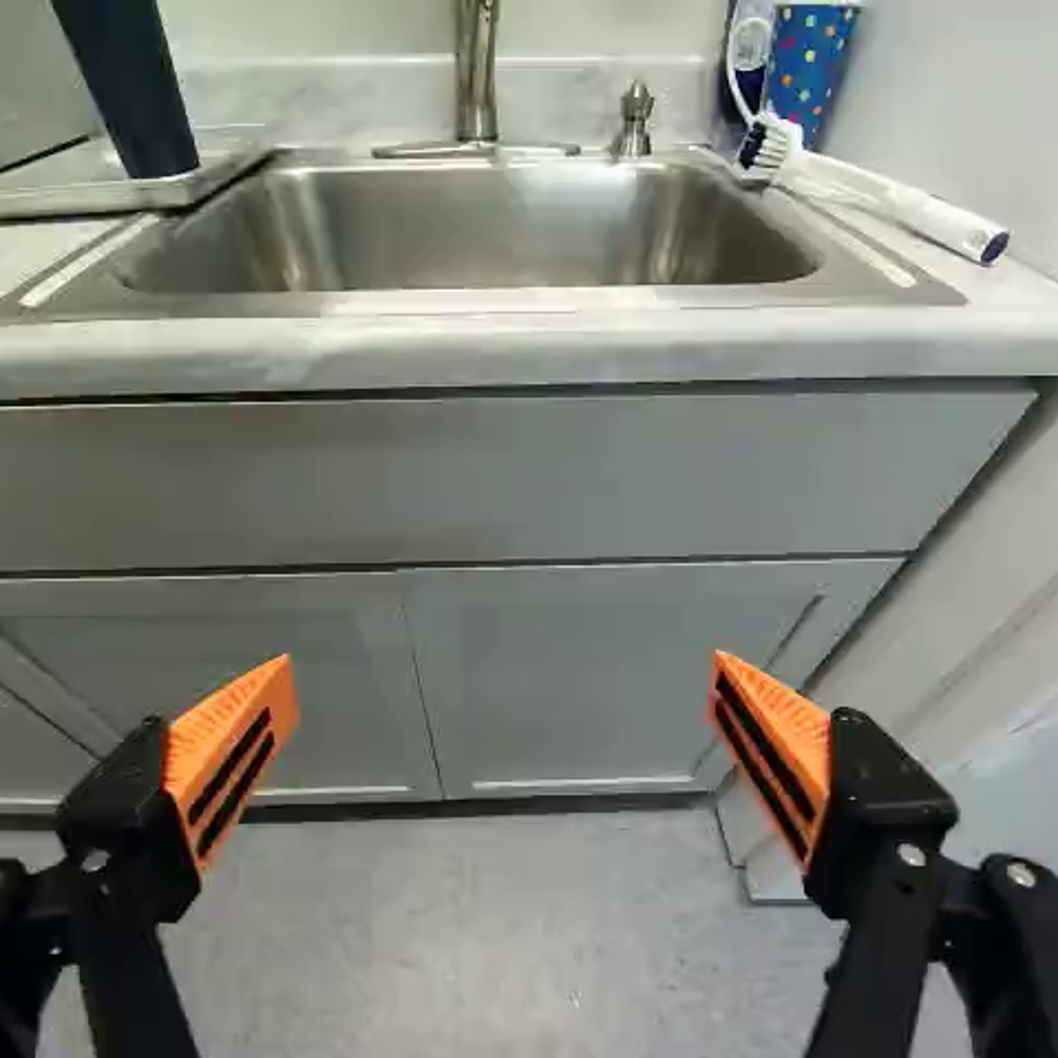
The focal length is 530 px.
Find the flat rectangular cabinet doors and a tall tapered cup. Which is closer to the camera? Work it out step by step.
Flat rectangular cabinet doors: at (588, 663), depth ≈ 57.2 cm
Tall tapered cup: at (127, 89), depth ≈ 46.5 cm
Depths: 46.5 < 57.2
Closer: tall tapered cup
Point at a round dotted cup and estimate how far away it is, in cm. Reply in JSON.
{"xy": [809, 67], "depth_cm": 55.5}
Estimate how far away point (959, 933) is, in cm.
10.0
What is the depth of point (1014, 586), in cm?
39.0
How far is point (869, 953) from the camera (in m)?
0.09
